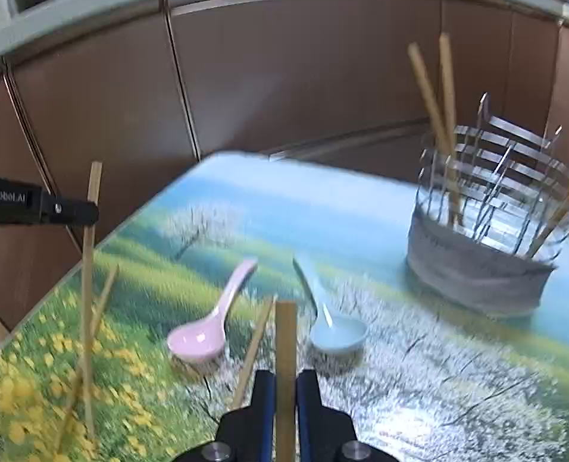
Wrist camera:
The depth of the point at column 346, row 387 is 268 millimetres.
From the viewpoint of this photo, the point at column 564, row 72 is 856 millimetres away.
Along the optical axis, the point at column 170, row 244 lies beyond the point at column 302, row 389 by 341 millimetres.
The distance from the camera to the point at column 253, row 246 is 420 millimetres.
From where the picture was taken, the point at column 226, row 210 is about 485 millimetres away.
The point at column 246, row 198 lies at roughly 504 millimetres from the camera.
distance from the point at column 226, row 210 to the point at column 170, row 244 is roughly 89 millimetres
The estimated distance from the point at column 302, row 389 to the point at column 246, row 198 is 417 millimetres.
